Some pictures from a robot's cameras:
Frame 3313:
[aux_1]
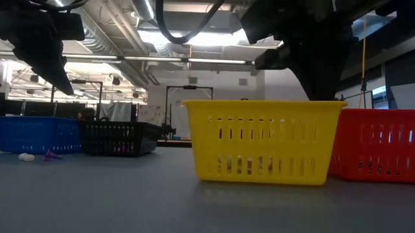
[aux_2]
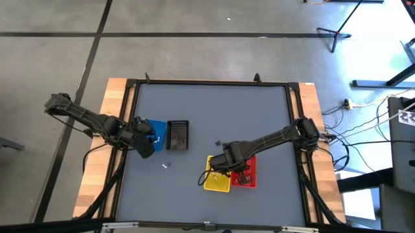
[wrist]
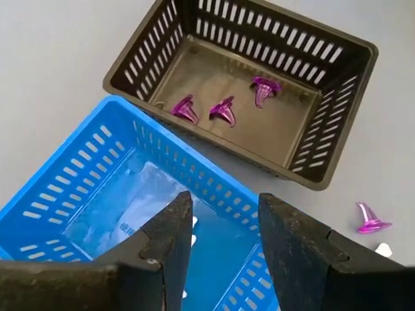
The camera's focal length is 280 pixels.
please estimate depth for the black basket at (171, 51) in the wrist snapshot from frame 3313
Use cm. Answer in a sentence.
The black basket at (171, 51) in the wrist snapshot from frame 3313 sits about 23.8 cm away.
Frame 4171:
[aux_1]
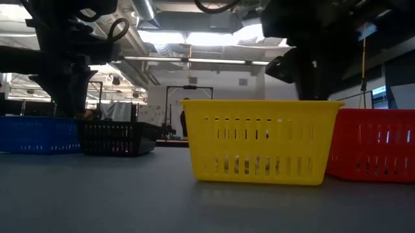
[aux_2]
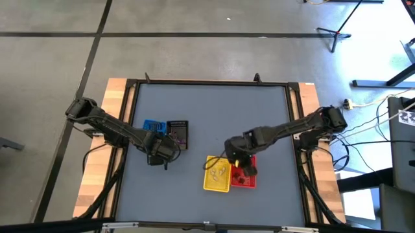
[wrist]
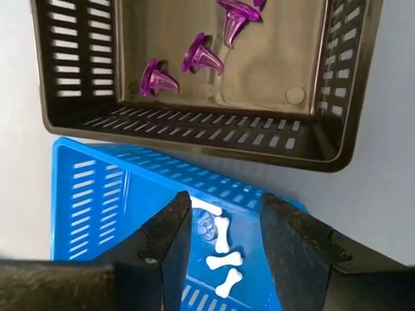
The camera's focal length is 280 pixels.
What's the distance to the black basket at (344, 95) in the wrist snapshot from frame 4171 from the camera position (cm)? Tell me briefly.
About 10.6 cm from the camera.
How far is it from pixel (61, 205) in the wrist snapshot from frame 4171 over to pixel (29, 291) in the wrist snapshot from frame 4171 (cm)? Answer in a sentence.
My estimate is 15.0 cm.
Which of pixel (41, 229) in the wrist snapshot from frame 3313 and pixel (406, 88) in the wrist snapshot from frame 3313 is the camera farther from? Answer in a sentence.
That's pixel (406, 88) in the wrist snapshot from frame 3313.
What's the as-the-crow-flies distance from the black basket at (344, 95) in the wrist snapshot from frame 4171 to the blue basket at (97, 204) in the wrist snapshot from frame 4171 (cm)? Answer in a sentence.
It's about 16.6 cm.
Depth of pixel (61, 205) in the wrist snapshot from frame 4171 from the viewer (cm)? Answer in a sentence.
I'd say 16.8 cm.
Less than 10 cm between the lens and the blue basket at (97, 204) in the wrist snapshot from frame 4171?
nope
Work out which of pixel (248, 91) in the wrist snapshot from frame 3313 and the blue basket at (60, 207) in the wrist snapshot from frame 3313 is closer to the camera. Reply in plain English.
The blue basket at (60, 207) in the wrist snapshot from frame 3313, it seems.
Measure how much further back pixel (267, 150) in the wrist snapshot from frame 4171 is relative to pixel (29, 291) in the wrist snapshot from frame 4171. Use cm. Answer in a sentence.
That's about 8.4 cm.
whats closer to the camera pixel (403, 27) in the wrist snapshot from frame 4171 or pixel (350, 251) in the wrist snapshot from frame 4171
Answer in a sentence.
That's pixel (350, 251) in the wrist snapshot from frame 4171.
